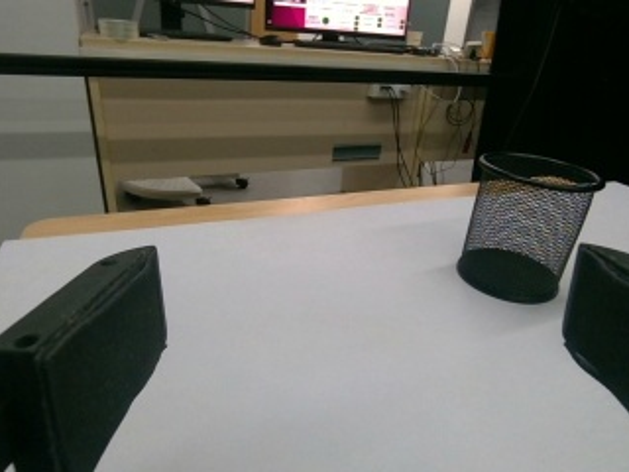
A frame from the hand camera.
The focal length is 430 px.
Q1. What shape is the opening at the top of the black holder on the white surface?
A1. The opening is round.

Q2. is the spot at (95, 207) closer than 3 metres to the camera
Answer yes or no.
A2. Yes

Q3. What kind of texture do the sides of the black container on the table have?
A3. A wire mesh

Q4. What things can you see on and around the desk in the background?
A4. Monitors, a keyboard, cables and a chair base

Q5. What's the range from the camera to the spot at (32, 207)? Tell me briefly.
A5. About 1.26 metres.

Q6. Tell me the depth offset from the spot at (437, 358) to the spot at (93, 126). Tell me briefly.
A6. 0.99 metres.

Q7. camera to the wooden desk near (244, 109) distance pls
Answer in a sentence.
A7. The camera is 1.42 metres from the wooden desk near (244, 109).

